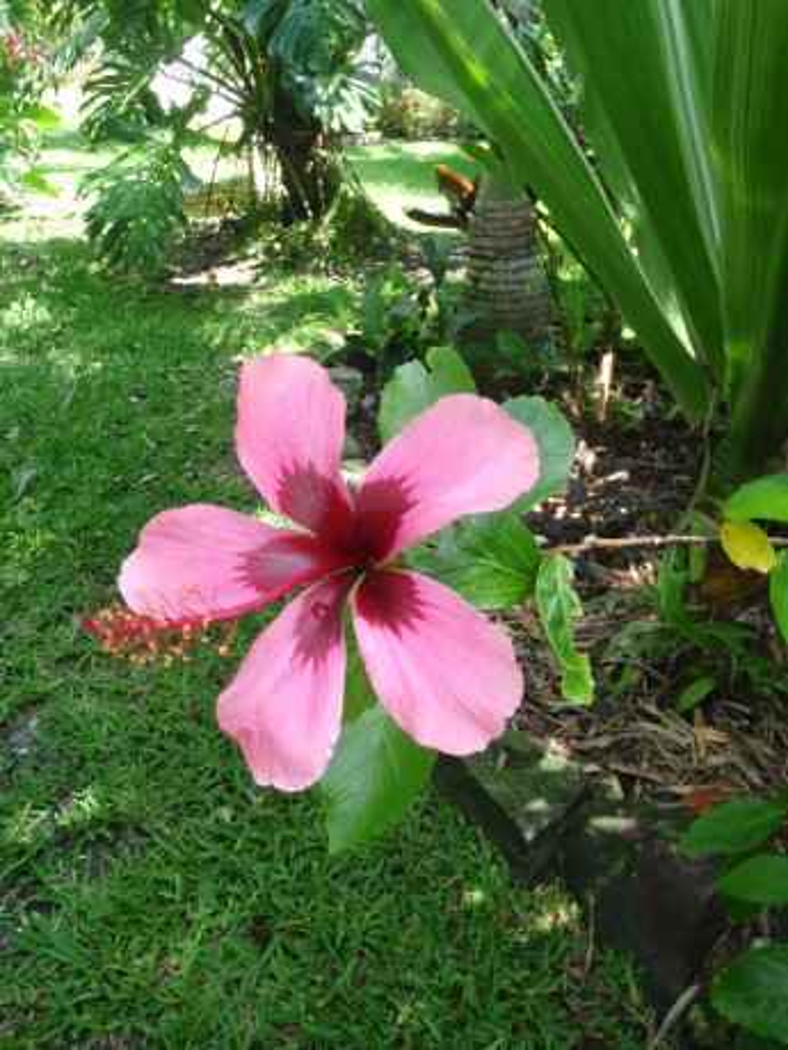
**Question:** Tell me how wide the hibiscus petal at (x=218, y=564) is. Report lengths in centimeters.
**Answer:** 3.9

**Question:** Estimate the physical length of the hibiscus petal at (x=218, y=564) from the picture. Report lengths in centimeters.
**Answer:** 7.9

**Question:** In three-dimensional space, how far apart are the green leaf at (x=560, y=626) and the hibiscus petal at (x=218, y=564)? Report lengths in centimeters.
**Answer:** 12.9

